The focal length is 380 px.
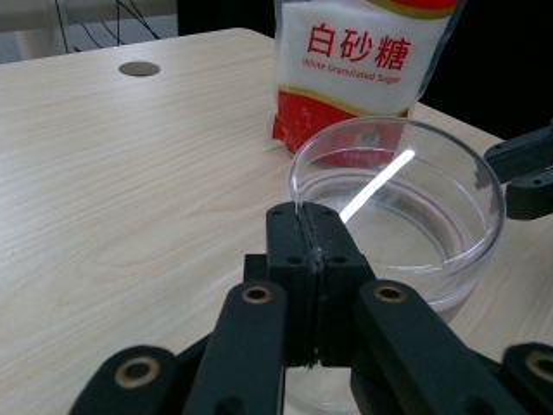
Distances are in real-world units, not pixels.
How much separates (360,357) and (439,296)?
5.0cm

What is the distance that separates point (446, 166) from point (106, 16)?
1956 millimetres

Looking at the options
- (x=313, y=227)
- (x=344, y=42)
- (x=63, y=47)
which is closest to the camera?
(x=313, y=227)

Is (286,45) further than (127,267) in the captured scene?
Yes

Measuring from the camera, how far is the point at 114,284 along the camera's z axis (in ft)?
0.731

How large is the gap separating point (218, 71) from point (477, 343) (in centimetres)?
42.9

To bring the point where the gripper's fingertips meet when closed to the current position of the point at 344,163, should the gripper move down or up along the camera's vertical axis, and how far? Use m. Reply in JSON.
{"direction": "up", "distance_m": 0.028}

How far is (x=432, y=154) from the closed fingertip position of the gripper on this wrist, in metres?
0.087

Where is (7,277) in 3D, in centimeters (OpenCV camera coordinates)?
(-15.8, 4.1, 21.6)

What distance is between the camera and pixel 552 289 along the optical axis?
268 mm

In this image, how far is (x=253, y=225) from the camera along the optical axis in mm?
278

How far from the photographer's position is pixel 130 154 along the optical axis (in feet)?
1.070

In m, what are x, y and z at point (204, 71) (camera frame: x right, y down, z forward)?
(-0.095, -0.180, 0.494)

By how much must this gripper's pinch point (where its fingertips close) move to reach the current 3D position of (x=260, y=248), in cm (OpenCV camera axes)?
(-1.9, 2.1, 14.8)

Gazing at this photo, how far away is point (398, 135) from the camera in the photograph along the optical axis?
170 millimetres

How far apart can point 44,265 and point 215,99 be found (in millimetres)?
273

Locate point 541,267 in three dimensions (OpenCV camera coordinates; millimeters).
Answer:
(200, 45, 284)

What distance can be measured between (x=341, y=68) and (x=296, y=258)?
23.4cm

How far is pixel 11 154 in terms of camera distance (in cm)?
30.3

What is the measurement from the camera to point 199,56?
0.536 m

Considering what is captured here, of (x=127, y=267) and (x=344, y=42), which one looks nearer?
(x=127, y=267)

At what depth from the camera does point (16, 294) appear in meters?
0.209

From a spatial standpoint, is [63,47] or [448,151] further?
[63,47]

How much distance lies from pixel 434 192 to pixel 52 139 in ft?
1.045

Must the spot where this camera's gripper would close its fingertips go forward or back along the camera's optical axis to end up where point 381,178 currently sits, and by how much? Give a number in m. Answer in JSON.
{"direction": "forward", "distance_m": 0.059}

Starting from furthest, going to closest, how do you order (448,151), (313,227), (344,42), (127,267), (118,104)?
(118,104)
(344,42)
(127,267)
(448,151)
(313,227)

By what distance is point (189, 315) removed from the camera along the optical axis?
21.4cm
